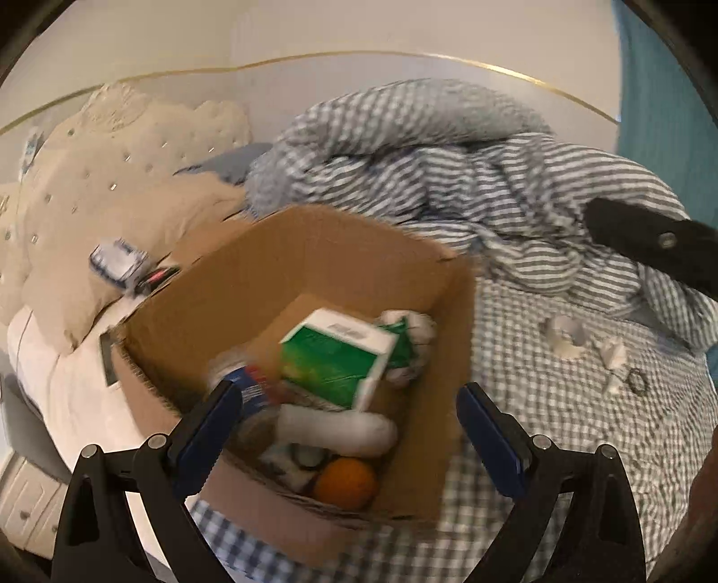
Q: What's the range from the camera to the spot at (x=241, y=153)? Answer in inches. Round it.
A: Approximately 39 inches.
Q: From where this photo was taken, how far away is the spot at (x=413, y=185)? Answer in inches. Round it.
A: It's about 18 inches away.
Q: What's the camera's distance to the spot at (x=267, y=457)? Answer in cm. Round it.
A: 22 centimetres.
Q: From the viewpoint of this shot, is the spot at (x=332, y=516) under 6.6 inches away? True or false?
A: true
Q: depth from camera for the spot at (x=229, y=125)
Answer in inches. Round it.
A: It's 45 inches away.
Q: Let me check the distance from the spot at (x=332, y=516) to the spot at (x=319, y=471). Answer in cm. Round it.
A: Close to 13 centimetres.
